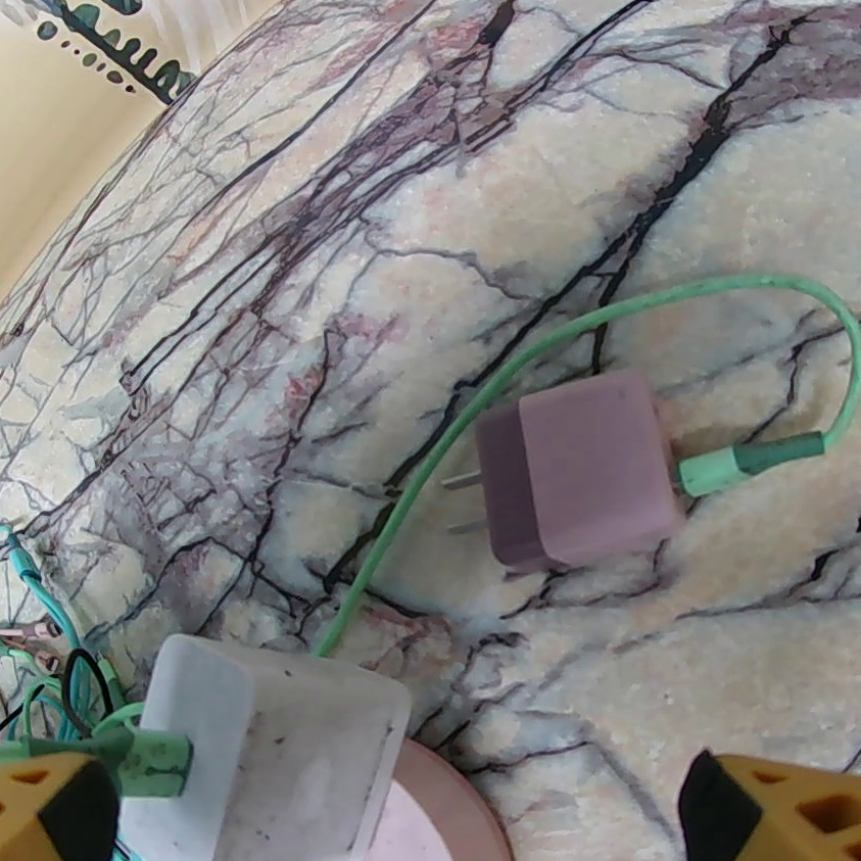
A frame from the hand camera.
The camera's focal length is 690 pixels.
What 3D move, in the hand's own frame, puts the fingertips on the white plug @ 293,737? left: 2.5 cm, down: 3.1 cm, forward: 2.5 cm
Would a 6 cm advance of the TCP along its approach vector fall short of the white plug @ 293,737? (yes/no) no
